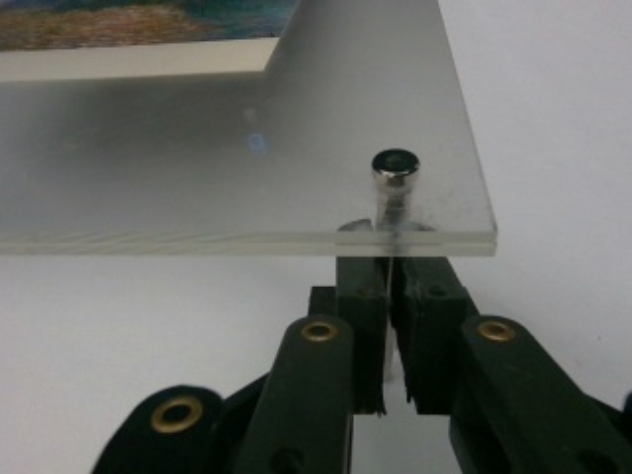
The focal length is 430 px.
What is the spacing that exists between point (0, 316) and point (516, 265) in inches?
6.78

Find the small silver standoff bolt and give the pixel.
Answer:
(395, 166)

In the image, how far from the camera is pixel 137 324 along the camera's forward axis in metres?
0.142

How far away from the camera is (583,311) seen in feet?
0.400

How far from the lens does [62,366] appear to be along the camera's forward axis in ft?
0.452

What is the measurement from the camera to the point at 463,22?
21.5cm

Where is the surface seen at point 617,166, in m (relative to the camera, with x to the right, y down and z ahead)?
(0.111, -0.026, 0.150)

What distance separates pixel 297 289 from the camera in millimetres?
137

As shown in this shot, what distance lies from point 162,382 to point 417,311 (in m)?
0.090

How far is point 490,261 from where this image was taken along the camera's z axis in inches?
5.30

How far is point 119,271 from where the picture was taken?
0.505ft

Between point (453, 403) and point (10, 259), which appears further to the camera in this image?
point (10, 259)

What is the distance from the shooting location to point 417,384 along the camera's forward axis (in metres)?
0.073

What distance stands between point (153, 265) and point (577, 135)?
0.167 m

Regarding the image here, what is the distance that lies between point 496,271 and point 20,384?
5.94 inches

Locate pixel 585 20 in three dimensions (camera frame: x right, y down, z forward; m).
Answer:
(0.134, -0.107, 0.202)

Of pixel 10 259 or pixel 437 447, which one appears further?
pixel 10 259
